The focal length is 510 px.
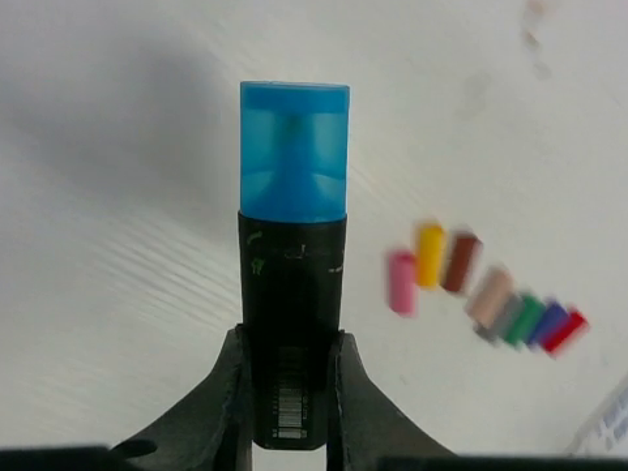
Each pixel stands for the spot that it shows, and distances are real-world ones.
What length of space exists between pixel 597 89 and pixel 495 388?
178 millimetres

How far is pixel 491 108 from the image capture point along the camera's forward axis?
0.769ft

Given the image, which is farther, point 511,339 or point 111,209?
point 511,339

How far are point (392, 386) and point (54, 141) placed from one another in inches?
7.88

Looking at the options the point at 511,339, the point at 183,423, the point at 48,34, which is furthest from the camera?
the point at 511,339

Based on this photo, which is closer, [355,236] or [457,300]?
[355,236]

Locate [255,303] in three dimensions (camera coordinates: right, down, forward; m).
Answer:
(-0.015, 0.018, 0.132)

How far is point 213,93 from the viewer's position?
194 millimetres

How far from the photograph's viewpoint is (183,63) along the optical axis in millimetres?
187

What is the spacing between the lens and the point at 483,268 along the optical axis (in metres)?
0.27

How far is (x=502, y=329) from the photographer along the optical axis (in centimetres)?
28.2

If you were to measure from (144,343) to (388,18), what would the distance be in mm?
169

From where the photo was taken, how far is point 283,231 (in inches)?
4.90

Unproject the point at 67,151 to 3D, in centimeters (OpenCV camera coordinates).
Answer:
(-8.8, -3.0, 18.5)

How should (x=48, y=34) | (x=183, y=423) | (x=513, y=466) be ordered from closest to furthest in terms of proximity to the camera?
(x=513, y=466)
(x=183, y=423)
(x=48, y=34)

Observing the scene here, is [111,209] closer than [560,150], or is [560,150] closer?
[111,209]

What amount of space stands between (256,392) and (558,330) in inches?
10.29

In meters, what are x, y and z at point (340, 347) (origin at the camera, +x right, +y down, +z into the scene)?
(0.006, 0.028, 0.124)

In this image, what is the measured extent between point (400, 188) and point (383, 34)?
0.07 m

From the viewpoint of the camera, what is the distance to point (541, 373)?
313 mm

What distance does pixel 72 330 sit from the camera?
0.21 meters

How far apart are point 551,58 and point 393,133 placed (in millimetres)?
87

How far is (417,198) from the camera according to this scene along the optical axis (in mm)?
238
